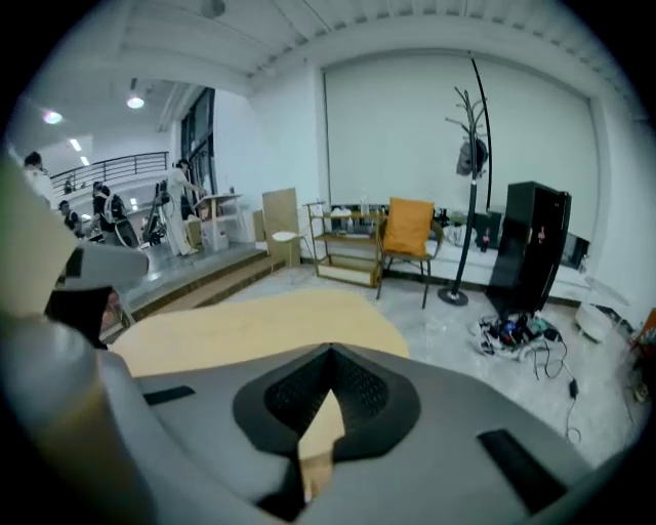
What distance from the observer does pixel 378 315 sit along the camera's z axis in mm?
445

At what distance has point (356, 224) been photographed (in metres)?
1.847

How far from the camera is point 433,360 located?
694 millimetres

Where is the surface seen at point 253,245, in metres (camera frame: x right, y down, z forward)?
(-1.231, -0.318, 2.276)

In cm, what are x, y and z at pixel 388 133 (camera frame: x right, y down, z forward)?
(58.3, -134.2, 123.1)

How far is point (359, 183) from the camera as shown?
1580 millimetres

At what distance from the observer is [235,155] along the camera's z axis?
196.7cm

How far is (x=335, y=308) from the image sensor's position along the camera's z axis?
485mm

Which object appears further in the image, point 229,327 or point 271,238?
point 271,238

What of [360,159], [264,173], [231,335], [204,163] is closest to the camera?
[231,335]

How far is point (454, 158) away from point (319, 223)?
5.132 feet

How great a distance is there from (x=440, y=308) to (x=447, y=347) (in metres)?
0.412

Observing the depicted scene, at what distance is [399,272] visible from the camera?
158.0 cm

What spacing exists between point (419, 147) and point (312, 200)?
128.1 cm

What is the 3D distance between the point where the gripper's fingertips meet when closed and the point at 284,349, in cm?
29.8

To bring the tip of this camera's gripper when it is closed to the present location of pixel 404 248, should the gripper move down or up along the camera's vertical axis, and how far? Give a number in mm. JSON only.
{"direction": "up", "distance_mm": 193}

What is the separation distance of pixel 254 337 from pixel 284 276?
1.441m

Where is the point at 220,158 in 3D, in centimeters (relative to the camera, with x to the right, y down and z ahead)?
(-205.3, -199.3, 215.3)

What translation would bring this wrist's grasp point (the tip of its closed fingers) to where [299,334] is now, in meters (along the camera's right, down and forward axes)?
(-0.077, 0.131, 0.279)

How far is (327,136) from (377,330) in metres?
2.044

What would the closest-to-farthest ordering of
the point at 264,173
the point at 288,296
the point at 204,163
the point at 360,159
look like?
the point at 288,296
the point at 360,159
the point at 264,173
the point at 204,163

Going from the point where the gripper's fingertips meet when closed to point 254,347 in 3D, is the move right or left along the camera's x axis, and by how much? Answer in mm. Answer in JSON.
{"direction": "left", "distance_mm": 187}

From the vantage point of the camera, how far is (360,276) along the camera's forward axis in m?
1.436

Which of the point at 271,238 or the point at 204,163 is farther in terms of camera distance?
the point at 204,163

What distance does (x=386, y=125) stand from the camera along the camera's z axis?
1.203 m

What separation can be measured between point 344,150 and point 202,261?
2.160 m

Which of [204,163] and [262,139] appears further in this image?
[204,163]
